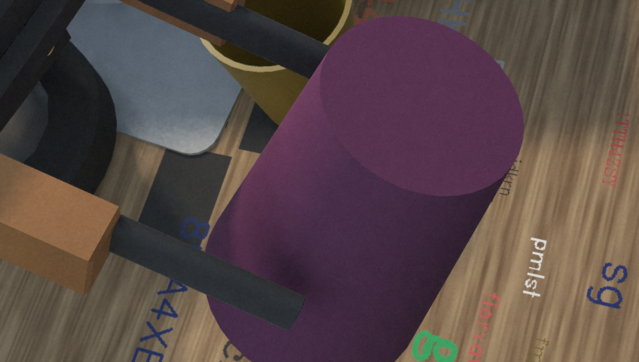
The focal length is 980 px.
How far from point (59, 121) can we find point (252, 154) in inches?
4.41

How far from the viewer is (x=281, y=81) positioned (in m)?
0.50

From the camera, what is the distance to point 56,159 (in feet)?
1.82

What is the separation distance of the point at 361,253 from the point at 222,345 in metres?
0.32

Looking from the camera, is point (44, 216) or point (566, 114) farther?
point (566, 114)

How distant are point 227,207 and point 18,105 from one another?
271 mm

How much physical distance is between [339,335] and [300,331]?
1.1cm

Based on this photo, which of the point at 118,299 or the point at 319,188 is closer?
the point at 319,188

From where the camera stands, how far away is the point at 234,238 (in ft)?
0.88

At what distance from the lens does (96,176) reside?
573mm

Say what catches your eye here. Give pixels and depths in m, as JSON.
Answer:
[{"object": "cup", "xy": [370, 191], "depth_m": 0.214}]

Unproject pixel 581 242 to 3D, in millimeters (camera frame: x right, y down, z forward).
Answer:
(138, 32, 517)

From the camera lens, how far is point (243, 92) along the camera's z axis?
593 mm

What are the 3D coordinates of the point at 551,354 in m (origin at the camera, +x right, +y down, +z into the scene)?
(0.117, 0.088, 0.498)

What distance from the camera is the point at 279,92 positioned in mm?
512

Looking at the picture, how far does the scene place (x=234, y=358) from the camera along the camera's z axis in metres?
0.53

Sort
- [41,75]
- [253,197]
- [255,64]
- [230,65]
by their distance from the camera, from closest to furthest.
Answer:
[253,197] < [230,65] < [41,75] < [255,64]

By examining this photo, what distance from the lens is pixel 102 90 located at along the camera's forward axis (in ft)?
1.92
